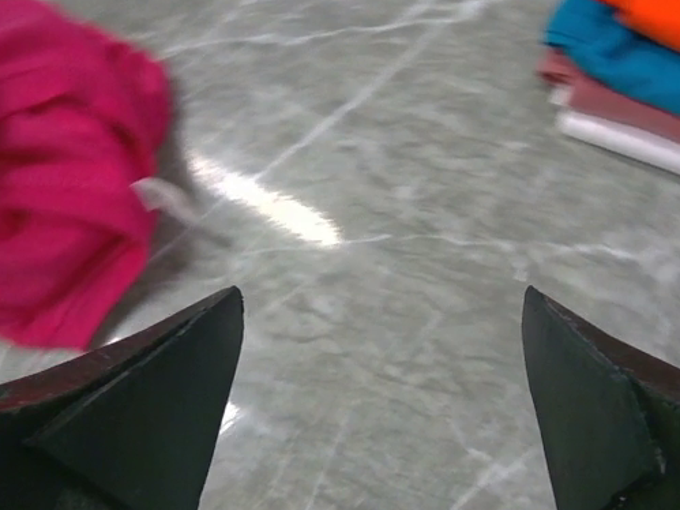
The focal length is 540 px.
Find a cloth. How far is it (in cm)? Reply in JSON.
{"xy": [63, 109], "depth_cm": 28.9}
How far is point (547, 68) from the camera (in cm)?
33.4
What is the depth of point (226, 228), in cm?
33.6
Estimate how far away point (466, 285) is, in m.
0.327
